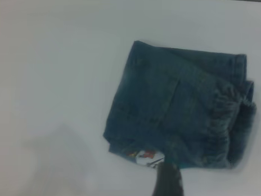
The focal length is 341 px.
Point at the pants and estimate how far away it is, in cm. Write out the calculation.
Position in the image: (180, 107)
Edge pixels: (113, 99), (253, 118)
Apparent size = √((253 - 113)² + (118 - 99)²) = 141 px
True size ≈ 27.5 cm
Distance from the camera = focal length · true size / apparent size = 341 · 27.5 / 141 = 66.5 cm
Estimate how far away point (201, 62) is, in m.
0.681
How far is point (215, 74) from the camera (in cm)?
66.0
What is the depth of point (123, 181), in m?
0.650
